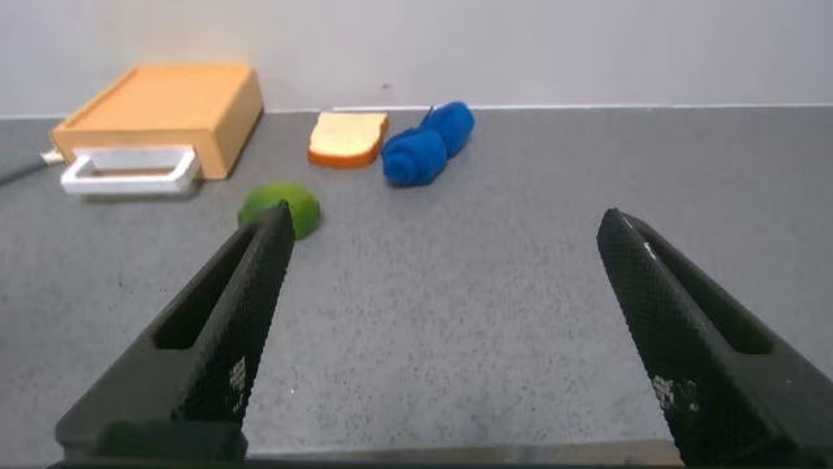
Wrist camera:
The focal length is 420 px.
Input: Figure out the length of the white handle at column 165, row 156.
Output: 0.154 m
